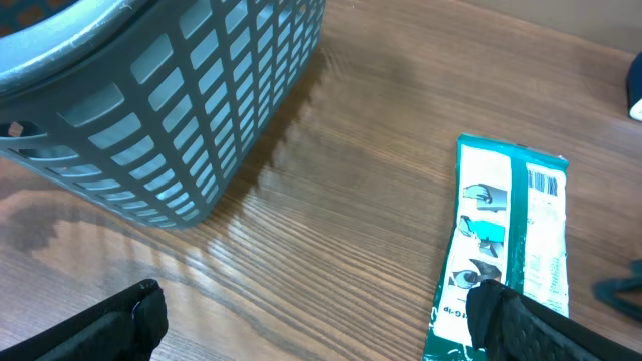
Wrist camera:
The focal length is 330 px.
Say how much deeper the surface at 325,55 sits than the surface at 430,343. [centimeters] Digits only. Answer: 18
Find the real distance, not the image one, between the surface at 583,117 and the surface at 250,35. [centimeters] Digits only. Answer: 50
What's the depth of the surface at 245,71 in this frame in centimeters? Digits only. Answer: 26
